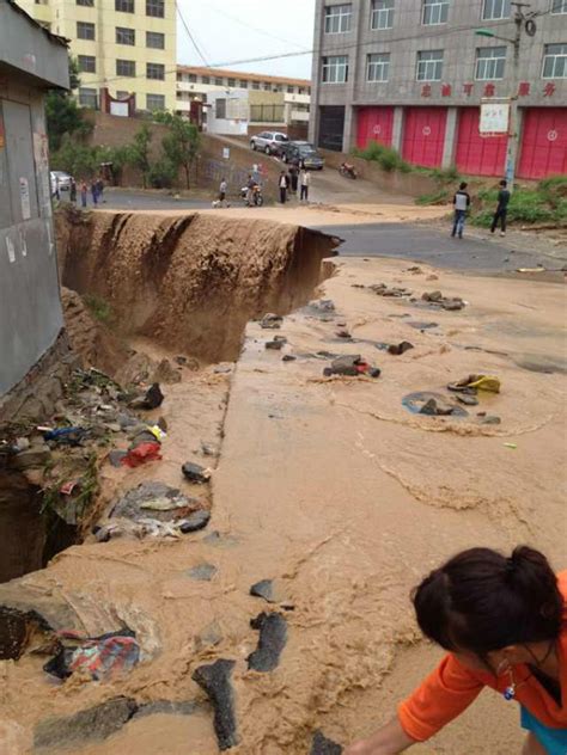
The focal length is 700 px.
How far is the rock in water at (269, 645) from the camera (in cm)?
316.8
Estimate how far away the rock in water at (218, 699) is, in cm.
282.2
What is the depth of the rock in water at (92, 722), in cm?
267.2
